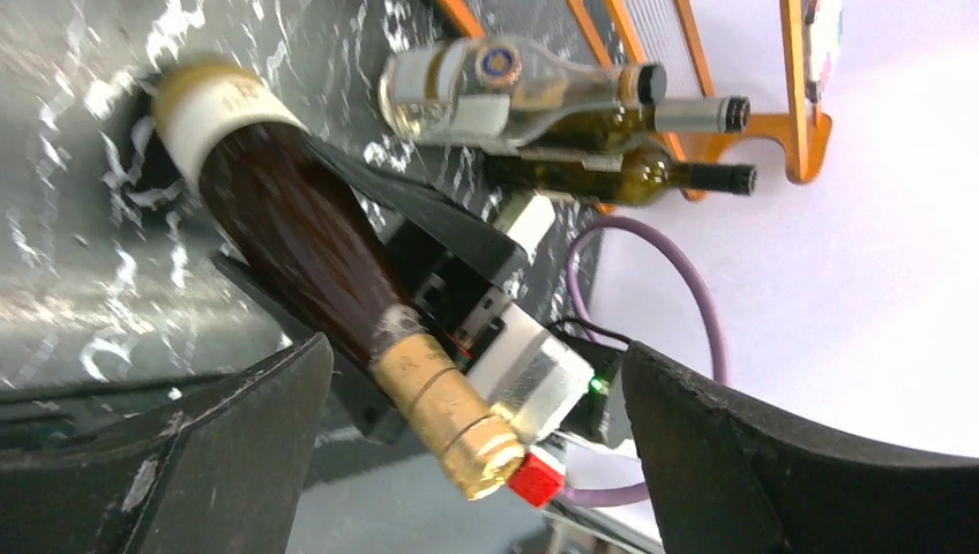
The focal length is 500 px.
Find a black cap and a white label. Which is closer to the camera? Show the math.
Black cap: at (650, 85), depth ≈ 33.7 cm
White label: at (229, 103), depth ≈ 26.8 cm
Compare the depths: 26.8 < 33.7
Closer: white label
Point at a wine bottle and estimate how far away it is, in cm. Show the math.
Position in the image: (283, 207)
Opposite edges: (297, 306), (380, 244)
Size in pixels = √((380 - 297)² + (306 - 244)²) = 104 px
Real size ≈ 4.8 cm
Distance = focal length × real size / size in pixels = 500 × 4.8 / 104 = 23.1 cm
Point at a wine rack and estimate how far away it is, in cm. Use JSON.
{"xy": [650, 23], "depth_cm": 54.6}
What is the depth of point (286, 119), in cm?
26.8
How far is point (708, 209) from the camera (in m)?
0.841
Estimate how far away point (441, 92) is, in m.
0.415
